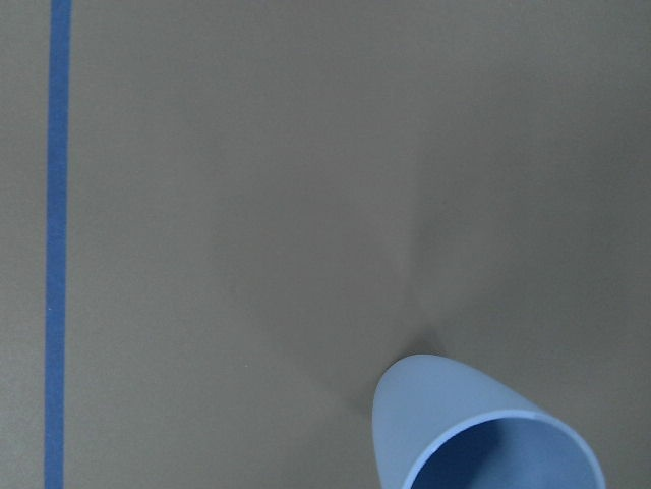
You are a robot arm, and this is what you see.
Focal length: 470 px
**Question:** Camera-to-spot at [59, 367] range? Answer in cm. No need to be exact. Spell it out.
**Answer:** twenty-five centimetres

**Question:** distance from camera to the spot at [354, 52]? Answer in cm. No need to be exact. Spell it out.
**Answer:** twenty-five centimetres

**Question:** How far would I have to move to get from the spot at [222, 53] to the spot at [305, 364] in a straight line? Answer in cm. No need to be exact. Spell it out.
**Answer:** seventeen centimetres

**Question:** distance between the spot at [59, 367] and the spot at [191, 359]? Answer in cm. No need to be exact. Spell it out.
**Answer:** seven centimetres

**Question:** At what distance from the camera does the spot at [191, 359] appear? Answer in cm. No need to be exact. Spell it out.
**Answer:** twenty-six centimetres

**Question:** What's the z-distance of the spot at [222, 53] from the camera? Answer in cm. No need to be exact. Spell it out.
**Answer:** twenty-five centimetres

